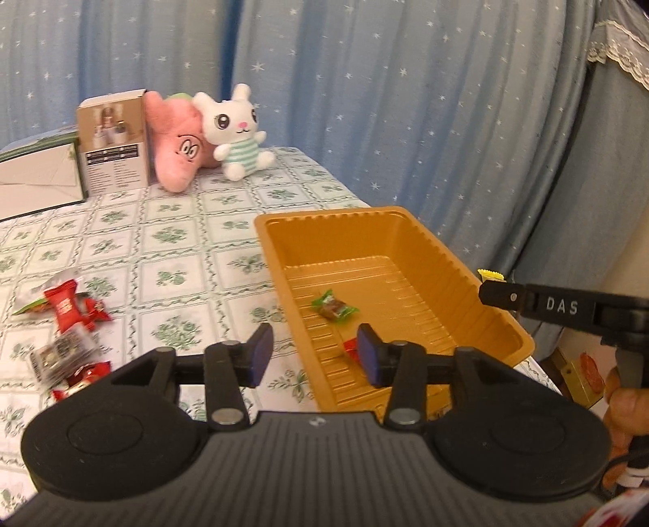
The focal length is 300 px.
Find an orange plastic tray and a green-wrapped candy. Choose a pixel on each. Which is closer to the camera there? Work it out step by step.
Orange plastic tray: pixel (410, 231), depth ≈ 38.7 cm
Green-wrapped candy: pixel (335, 308), depth ≈ 31.3 cm
Depths: 31.3 < 38.7
Closer to the camera: green-wrapped candy
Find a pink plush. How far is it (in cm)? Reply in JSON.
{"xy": [179, 142], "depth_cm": 49.6}
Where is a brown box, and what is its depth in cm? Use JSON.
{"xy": [114, 142], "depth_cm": 43.2}
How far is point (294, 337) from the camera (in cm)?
21.9
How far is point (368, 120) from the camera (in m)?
0.81
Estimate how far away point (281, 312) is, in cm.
31.7
